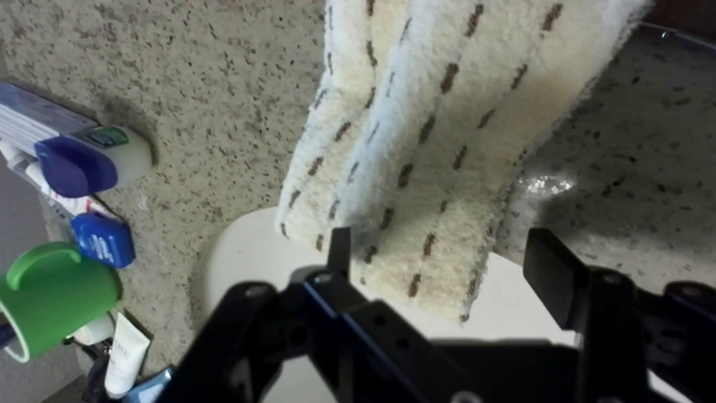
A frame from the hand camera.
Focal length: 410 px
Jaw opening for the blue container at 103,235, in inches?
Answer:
2.2
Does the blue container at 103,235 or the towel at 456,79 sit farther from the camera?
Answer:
blue container
